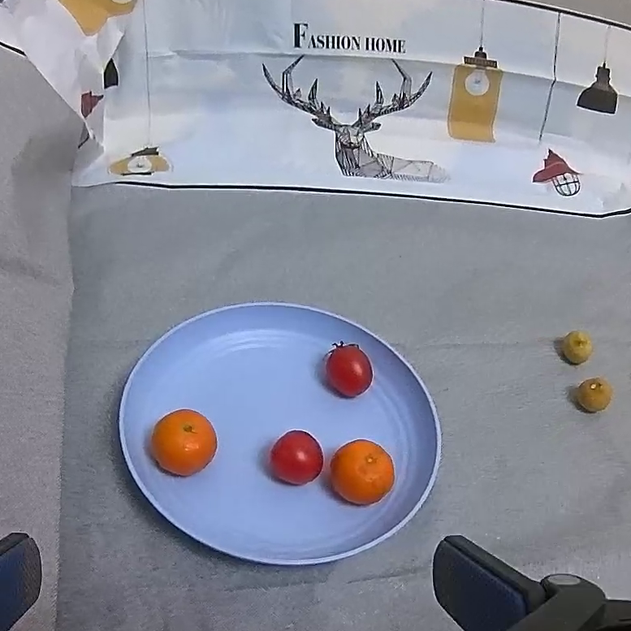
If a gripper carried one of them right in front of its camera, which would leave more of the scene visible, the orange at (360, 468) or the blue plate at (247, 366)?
The orange

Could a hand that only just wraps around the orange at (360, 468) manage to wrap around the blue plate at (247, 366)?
No

